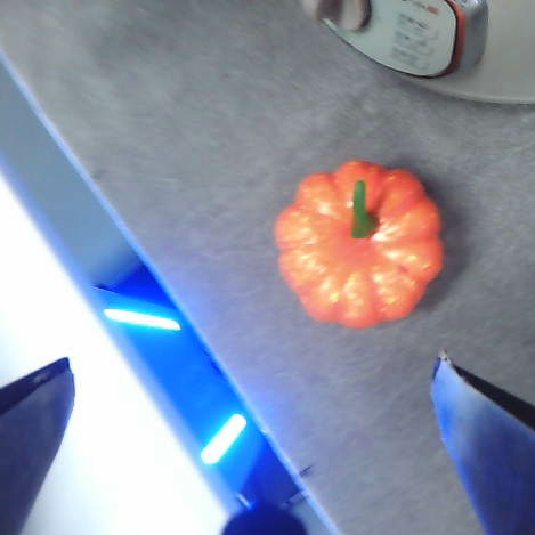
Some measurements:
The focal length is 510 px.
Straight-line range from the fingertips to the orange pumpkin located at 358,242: 4.9 in.
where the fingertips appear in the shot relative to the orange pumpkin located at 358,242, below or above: Below.
